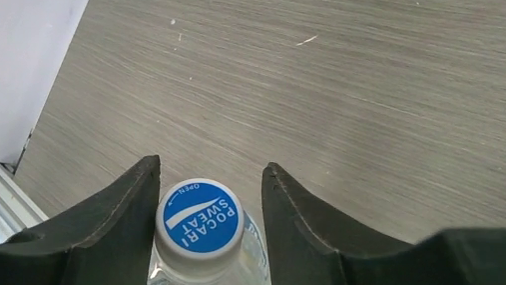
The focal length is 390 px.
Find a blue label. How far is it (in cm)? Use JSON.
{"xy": [200, 212], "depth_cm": 12.5}
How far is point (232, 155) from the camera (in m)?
0.453
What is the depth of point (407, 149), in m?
0.352
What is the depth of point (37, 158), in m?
0.663
